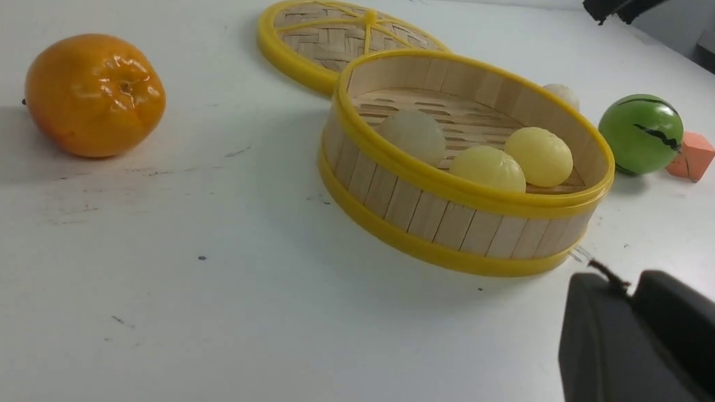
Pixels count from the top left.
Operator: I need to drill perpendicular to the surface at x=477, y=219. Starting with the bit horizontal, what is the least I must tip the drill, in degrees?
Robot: 2 degrees
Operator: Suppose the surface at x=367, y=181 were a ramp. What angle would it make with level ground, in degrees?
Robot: 88 degrees
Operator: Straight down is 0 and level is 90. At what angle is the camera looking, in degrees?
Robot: 55 degrees
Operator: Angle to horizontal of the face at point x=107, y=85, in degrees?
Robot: 43 degrees
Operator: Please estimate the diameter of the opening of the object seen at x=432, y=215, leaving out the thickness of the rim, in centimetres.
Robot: 21.6 cm
